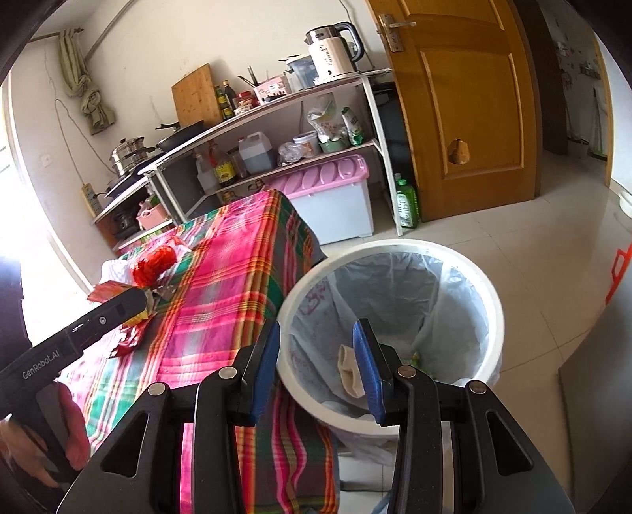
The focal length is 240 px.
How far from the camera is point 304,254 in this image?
528 millimetres

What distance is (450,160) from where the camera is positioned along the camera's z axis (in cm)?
89.5

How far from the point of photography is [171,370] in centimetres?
20.3

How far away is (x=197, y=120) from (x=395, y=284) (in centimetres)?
138.9

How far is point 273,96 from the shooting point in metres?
0.739

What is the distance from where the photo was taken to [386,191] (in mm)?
1309

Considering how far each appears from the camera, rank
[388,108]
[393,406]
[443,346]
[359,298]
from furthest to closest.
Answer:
[388,108], [359,298], [443,346], [393,406]

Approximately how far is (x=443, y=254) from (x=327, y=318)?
0.593 ft

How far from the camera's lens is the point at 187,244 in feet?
1.483

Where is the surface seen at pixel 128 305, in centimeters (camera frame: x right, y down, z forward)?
(-12.9, 2.7, 13.1)

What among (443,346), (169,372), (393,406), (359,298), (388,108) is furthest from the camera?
(388,108)

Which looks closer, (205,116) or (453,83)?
(453,83)

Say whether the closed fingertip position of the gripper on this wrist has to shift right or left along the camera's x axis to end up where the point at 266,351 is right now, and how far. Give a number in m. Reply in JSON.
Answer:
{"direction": "left", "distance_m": 0.021}

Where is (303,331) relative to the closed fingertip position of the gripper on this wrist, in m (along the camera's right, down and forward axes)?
(-0.014, 0.044, 0.162)

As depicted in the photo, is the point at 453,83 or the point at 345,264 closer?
the point at 345,264

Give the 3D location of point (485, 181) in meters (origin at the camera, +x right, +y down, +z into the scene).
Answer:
(0.837, -0.414, 0.921)

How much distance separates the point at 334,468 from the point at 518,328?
2.336ft

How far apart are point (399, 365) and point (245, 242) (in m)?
0.317

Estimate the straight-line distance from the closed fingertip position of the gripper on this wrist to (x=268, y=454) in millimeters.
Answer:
123

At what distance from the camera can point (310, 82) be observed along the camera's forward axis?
2.813ft

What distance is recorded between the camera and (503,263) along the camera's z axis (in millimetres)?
751

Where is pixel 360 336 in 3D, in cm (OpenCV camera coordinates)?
(2.0, 3.1, 10.5)

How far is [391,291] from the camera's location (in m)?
0.352

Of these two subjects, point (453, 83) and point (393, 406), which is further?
point (453, 83)

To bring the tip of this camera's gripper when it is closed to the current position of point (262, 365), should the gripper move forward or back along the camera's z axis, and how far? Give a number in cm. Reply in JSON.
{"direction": "back", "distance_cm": 4.4}

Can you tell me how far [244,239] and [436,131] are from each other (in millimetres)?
931

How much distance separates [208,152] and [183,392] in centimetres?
138.7
